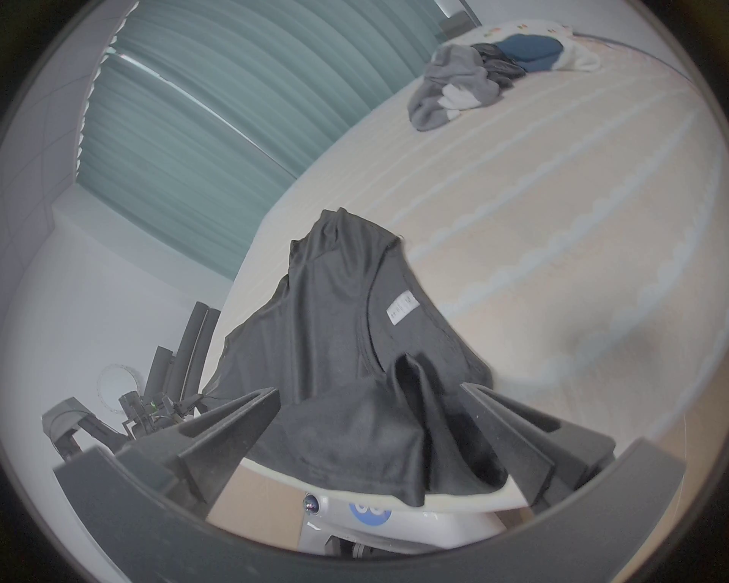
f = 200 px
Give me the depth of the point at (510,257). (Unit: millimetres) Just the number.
137
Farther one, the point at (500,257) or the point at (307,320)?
point at (307,320)
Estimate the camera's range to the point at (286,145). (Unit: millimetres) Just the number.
1213
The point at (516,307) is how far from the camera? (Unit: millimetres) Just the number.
120
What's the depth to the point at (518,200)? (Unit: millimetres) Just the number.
149
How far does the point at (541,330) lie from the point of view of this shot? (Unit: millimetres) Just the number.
102
